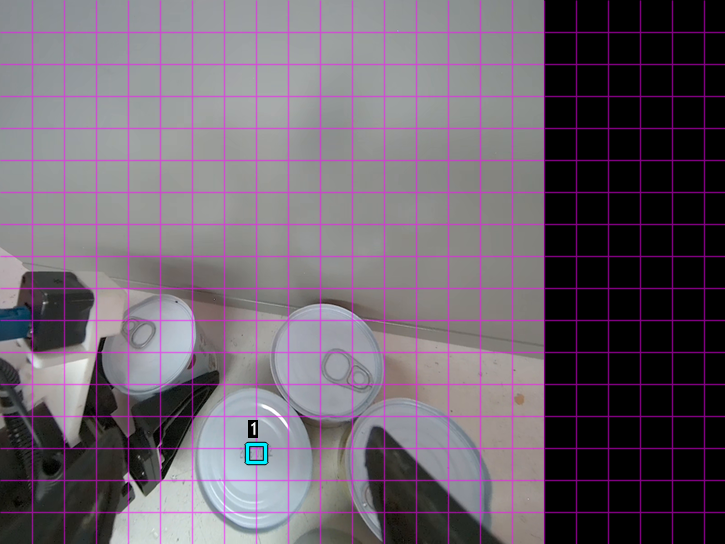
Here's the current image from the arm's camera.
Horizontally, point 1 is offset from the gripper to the right.
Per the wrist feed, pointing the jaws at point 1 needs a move down.
